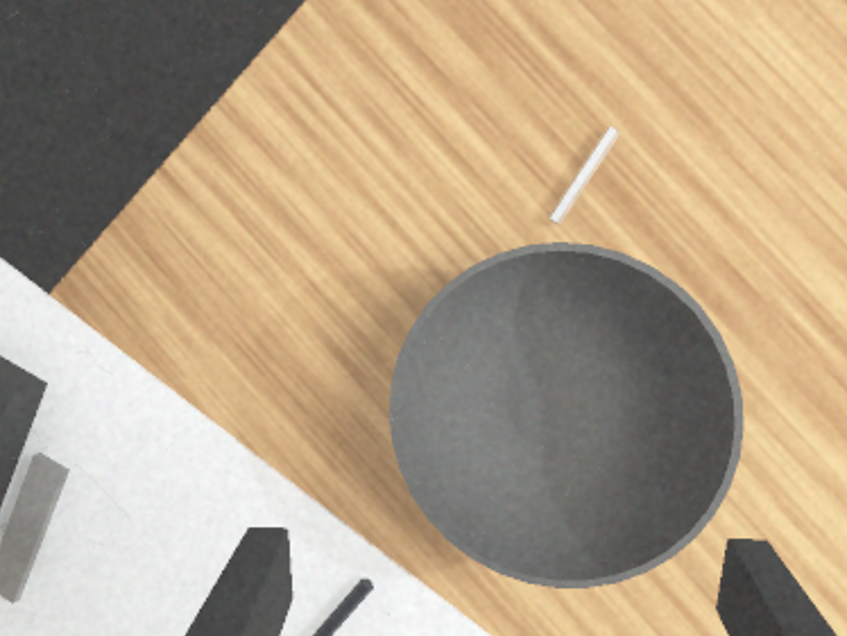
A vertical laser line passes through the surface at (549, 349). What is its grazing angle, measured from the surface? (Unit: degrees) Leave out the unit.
89
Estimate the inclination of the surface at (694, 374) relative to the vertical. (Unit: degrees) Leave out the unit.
34
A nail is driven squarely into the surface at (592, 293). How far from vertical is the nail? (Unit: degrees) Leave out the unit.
47
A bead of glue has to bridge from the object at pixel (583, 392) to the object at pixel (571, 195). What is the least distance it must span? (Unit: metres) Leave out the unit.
0.025
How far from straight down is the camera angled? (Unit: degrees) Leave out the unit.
15
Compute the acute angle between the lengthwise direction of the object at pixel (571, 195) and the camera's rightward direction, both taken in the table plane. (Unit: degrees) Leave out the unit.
57
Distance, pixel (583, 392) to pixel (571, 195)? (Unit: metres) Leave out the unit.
0.082
